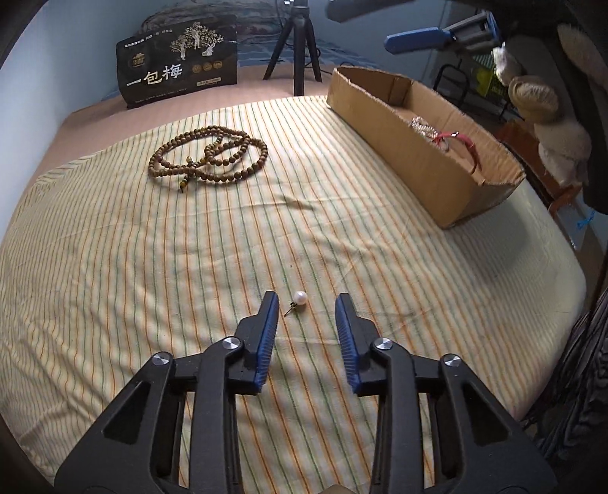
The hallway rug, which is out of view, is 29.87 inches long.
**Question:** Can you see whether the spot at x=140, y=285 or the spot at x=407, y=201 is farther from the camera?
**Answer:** the spot at x=407, y=201

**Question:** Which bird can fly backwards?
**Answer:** A hummingbird can fly backwards.

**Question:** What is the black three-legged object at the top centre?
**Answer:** A tripod.

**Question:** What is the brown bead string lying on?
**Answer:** It is lying on a striped cloth.

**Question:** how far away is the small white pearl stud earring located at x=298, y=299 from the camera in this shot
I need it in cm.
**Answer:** 14.3 centimeters

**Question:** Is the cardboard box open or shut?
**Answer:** The cardboard box is open at the top.

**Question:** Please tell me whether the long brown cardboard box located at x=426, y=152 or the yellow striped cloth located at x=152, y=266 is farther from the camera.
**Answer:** the long brown cardboard box

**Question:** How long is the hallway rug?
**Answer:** The hallway rug is 29.87 inches long.

